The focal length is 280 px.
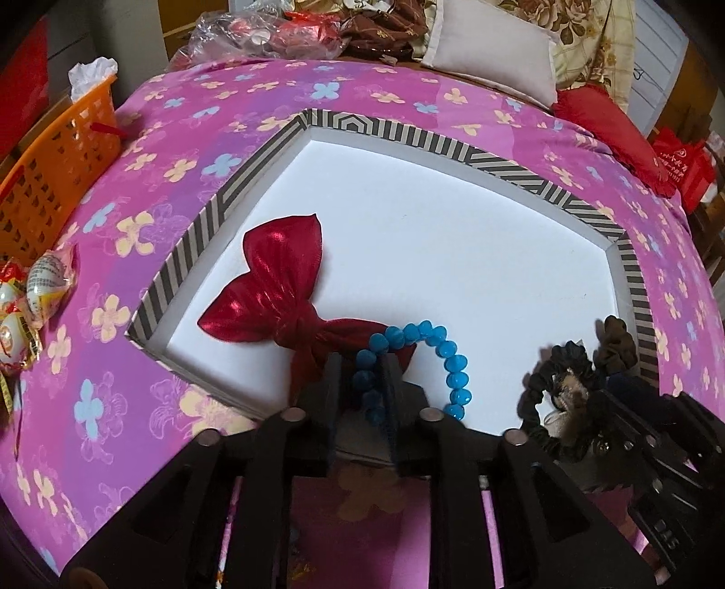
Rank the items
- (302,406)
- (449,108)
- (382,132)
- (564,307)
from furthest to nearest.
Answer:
1. (449,108)
2. (382,132)
3. (564,307)
4. (302,406)

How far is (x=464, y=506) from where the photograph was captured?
44 mm

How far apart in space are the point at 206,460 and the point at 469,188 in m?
0.248

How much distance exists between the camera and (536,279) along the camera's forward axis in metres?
0.177

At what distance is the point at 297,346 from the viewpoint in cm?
13.1

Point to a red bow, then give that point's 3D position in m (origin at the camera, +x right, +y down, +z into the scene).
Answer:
[271, 298], at (-0.043, 0.001, 0.134)

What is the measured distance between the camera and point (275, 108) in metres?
0.279

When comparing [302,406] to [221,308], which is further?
[221,308]

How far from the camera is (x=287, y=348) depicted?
5.66 inches

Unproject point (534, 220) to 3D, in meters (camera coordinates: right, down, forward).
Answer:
(0.154, -0.067, 0.204)

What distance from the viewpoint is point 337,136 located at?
221 millimetres

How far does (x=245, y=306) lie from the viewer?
129 millimetres

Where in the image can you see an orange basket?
[49,167]

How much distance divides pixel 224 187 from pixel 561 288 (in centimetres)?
25.0

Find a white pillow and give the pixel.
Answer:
[494, 60]

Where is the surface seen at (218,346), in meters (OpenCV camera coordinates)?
(-0.078, 0.028, 0.140)

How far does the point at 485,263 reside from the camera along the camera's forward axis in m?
0.179

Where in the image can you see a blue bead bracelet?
(446, 358)

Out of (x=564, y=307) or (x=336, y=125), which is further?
(x=336, y=125)

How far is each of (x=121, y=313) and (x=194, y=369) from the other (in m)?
0.084

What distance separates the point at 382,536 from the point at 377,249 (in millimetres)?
168
